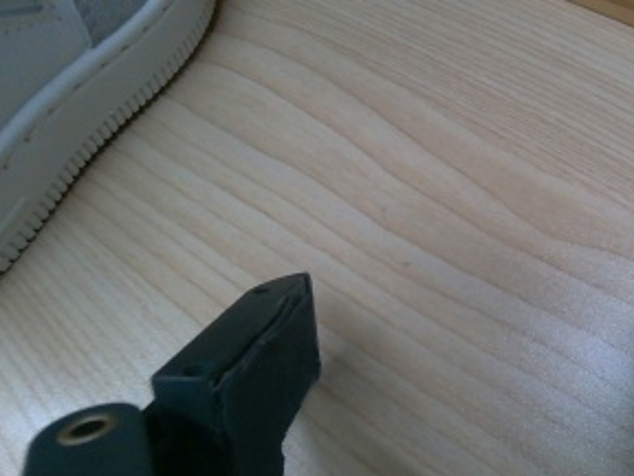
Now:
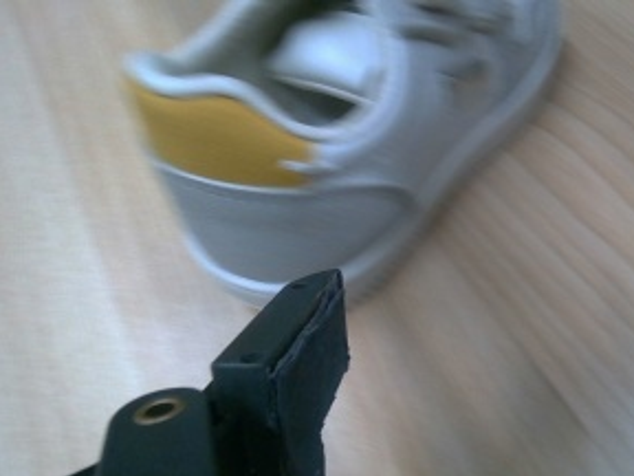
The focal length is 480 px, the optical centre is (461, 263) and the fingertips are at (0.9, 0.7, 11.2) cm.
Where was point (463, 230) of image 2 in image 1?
[110, 197]
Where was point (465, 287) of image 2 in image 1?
[114, 260]
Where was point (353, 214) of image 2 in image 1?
out of view
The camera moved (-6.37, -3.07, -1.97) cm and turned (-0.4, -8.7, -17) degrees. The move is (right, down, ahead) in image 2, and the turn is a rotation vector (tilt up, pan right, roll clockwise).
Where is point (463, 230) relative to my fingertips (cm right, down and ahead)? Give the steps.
Match in image 1: (110, 197)
Lens distortion: small
With the camera's turn undone = (110, 197) rotated by (0.4, 8.7, 17) degrees = (241, 118)
Disparity in x = 241 - 463 = -222 px
Pixels from centre = 241 - 461 = -220 px
Depth = (focal length · move right - pixels from centre · move ahead) / disparity = (480 · (-6.37) - (-220) · (-1.97)) / (-222) = (-3057.6 - 433.4) / (-222) = -3491 / (-222) = 15.7 cm
Right of the camera = (x - centre x) · depth / focal length = (463 - 461) · 15.7 / 480 = 0.1 cm
Down from the camera = (y - centre y) · depth / focal length = (230 - 263) · 15.7 / 480 = -1.1 cm
Offset = (right, down, depth) - fingertips = (0.1, -1.1, 15.7) - (0.9, 0.7, 11.2) = (-0.8, -1.8, 4.5) cm
Between the fingers? no
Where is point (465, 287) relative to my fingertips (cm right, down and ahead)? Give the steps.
Match in image 1: (114, 260)
Lens distortion: small
With the camera's turn undone = (114, 260) rotated by (0.4, 8.7, 17) degrees = (228, 175)
Disparity in x = 228 - 465 = -237 px
Pixels from centre = 228 - 461 = -233 px
Depth = (focal length · move right - pixels from centre · move ahead) / disparity = (480 · (-6.37) - (-233) · (-1.97)) / (-237) = (-3057.6 - 459.01) / (-237) = -3516.61 / (-237) = 14.8 cm
Right of the camera = (x - centre x) · depth / focal length = (465 - 461) · 14.8 / 480 = 0.1 cm
Down from the camera = (y - centre y) · depth / focal length = (287 - 263) · 14.8 / 480 = 0.7 cm
Offset = (right, down, depth) - fingertips = (0.1, 0.7, 14.8) - (0.9, 0.7, 11.2) = (-0.8, 0.0, 3.6) cm
Between the fingers? no
